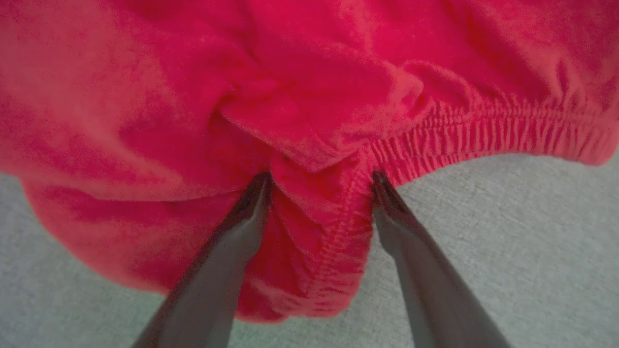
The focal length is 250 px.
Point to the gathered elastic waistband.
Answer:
(495, 131)

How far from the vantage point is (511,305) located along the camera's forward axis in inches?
3.55

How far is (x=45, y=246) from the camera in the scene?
0.285 ft

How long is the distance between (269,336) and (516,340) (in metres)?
0.09

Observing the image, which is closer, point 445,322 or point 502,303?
point 445,322

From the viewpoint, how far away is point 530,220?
0.291ft

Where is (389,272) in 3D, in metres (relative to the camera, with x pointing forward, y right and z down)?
(0.092, 0.030, 0.037)

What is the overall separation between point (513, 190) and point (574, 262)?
39 mm

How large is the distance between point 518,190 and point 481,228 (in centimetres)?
2.0

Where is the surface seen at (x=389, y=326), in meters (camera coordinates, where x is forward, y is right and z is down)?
(0.090, 0.029, 0.055)

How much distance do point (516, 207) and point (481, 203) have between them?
0.045ft

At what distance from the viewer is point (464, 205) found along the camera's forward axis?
3.49 inches

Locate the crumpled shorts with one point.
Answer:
(313,91)

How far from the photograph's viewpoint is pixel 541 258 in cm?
9.0

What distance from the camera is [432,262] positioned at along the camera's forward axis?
6.3 centimetres

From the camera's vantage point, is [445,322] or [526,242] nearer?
[445,322]

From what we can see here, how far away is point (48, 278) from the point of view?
0.286 feet

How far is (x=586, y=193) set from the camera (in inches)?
3.55
